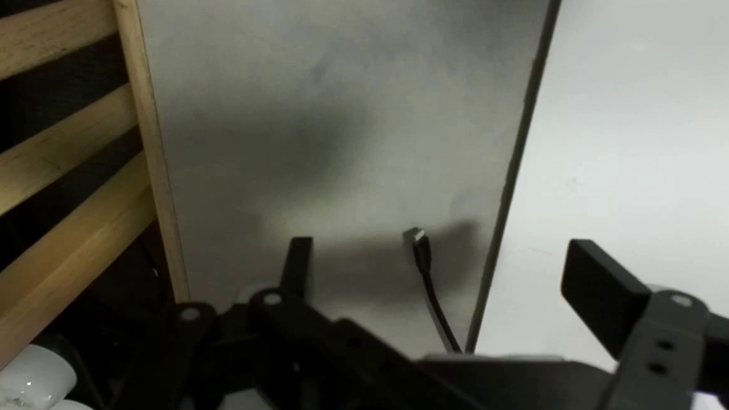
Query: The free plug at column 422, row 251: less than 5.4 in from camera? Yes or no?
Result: no
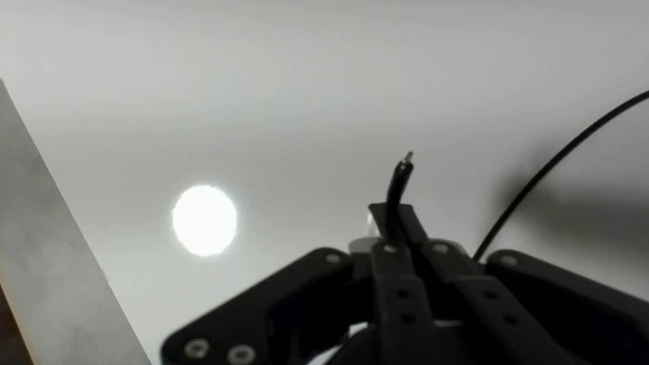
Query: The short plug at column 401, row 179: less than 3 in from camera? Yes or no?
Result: no
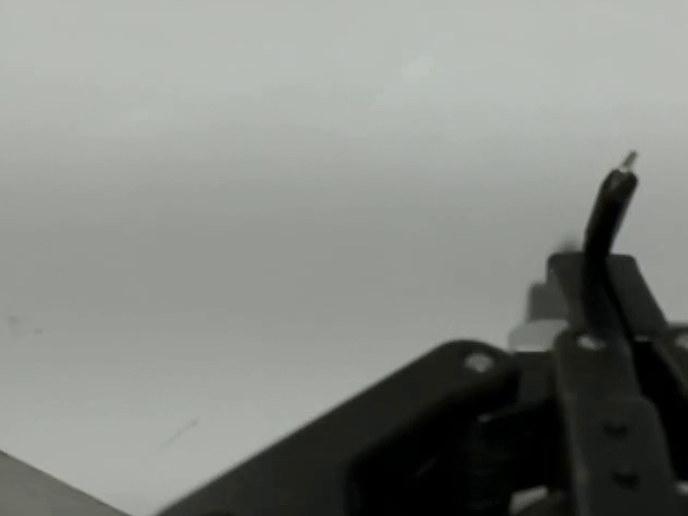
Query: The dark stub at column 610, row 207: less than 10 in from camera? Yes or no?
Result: yes
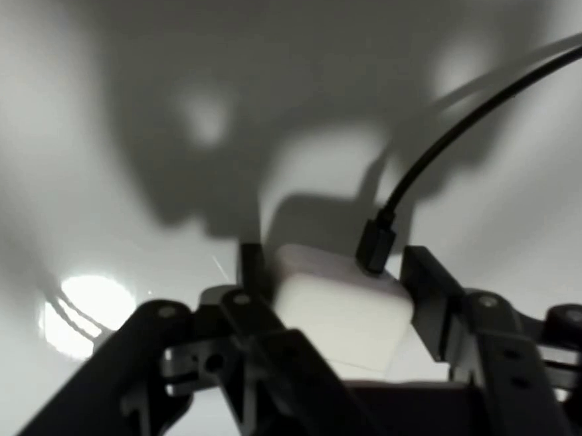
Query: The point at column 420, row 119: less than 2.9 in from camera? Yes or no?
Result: no
